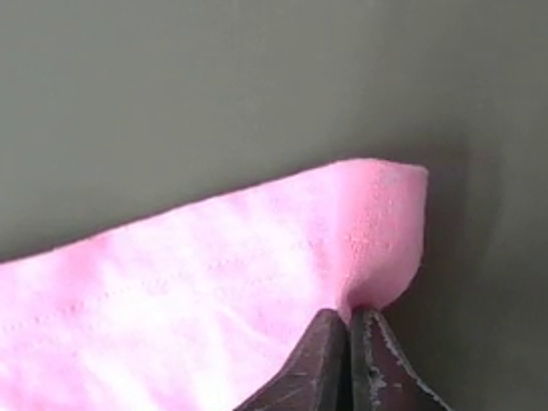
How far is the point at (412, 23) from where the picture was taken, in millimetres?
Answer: The depth is 145 millimetres.
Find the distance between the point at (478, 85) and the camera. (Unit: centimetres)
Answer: About 13.9 centimetres from the camera.
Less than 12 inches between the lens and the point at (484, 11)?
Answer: yes
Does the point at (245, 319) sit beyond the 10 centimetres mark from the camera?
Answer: yes
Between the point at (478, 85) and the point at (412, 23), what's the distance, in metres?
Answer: Straight line: 0.018 metres.
